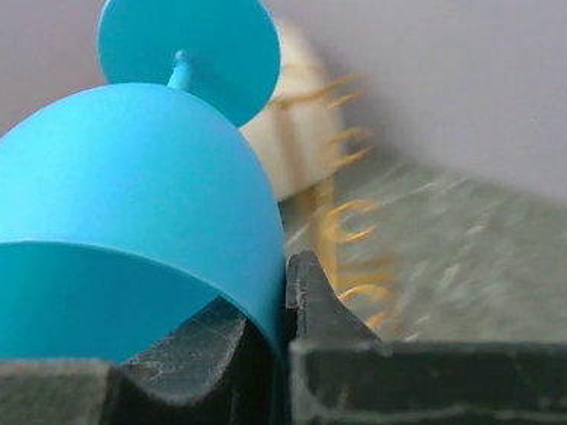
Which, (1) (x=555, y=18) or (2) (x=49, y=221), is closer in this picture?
(2) (x=49, y=221)

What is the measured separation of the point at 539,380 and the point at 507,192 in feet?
2.78

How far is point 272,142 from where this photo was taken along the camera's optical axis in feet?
2.50

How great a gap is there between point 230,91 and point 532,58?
1.746 feet

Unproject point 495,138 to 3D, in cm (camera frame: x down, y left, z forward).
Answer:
(-10.0, -28.5, 78.3)

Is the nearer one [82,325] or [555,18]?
[82,325]

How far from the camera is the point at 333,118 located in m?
0.79

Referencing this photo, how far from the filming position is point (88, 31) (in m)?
0.85

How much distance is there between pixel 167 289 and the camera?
0.509ft

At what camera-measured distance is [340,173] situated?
925 millimetres

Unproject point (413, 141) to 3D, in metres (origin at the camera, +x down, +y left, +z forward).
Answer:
(-0.108, -0.197, 0.890)

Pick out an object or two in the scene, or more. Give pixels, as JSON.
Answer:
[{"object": "blue wine glass", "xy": [103, 209]}]

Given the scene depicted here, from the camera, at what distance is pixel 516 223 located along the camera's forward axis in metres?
0.79

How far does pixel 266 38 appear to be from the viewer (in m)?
0.23

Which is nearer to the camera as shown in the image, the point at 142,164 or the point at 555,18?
the point at 142,164

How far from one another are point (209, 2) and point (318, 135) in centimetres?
57.4

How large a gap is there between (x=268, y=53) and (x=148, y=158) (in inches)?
5.12

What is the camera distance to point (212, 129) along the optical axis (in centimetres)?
13.5
